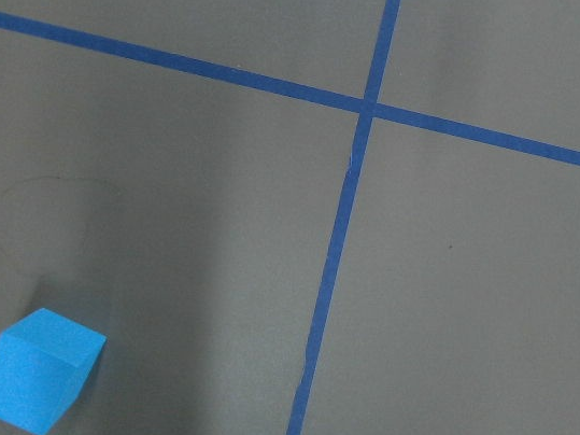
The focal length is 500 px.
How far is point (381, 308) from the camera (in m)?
0.366
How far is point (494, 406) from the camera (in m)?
0.381
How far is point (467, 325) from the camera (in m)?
0.374
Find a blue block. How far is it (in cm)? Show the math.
Position in the image: (40, 367)
Edge pixels: (10, 423), (63, 317)
Apparent size = sqrt((63 - 10)**2 + (423 - 317)**2) = 119 px
Physical size ~ 7.1 cm
Depth = focal length * physical size / apparent size = 500 * 7.1 / 119 = 29.8 cm
